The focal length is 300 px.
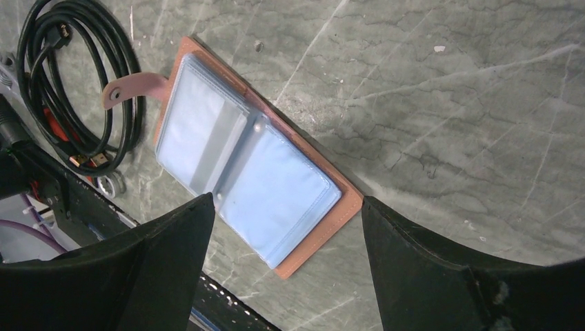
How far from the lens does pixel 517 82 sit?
123mm

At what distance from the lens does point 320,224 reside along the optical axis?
19.5cm

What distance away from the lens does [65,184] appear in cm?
38.5

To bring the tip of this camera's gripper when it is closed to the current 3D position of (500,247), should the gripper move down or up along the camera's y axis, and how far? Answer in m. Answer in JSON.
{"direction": "down", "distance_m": 0.023}

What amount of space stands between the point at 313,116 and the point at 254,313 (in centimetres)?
20.3

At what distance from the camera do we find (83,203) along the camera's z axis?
38.5cm

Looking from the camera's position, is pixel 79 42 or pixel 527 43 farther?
pixel 79 42

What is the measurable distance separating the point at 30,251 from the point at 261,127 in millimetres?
696

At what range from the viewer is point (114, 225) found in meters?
0.36

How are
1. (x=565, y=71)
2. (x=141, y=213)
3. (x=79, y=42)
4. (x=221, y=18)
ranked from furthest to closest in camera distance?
(x=141, y=213) > (x=79, y=42) > (x=221, y=18) > (x=565, y=71)

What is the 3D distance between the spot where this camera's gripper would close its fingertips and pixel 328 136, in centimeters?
4.9

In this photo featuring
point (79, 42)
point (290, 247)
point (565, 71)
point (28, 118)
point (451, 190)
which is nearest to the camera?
point (565, 71)

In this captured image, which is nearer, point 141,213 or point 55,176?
point 141,213

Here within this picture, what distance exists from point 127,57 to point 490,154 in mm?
255

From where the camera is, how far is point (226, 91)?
18.6cm

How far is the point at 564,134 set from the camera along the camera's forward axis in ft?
0.40

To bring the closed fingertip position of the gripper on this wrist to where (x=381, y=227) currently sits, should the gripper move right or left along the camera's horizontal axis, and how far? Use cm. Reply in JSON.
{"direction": "right", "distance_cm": 3.7}

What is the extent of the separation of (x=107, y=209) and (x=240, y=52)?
0.941ft

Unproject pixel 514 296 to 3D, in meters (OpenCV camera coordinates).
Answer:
(0.035, 0.021, 0.048)

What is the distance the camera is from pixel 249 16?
173 mm

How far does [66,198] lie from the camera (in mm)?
396

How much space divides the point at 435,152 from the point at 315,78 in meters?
0.07

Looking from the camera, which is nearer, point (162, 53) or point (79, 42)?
point (162, 53)

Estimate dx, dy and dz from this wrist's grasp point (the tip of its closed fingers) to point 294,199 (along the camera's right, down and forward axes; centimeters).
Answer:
(0.4, 0.4, 4.1)

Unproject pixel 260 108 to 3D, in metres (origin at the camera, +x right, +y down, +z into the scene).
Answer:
(-0.024, -0.035, 0.188)

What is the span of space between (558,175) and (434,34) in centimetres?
8.0

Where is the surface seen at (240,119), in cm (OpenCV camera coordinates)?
(-3.6, -2.8, 18.6)
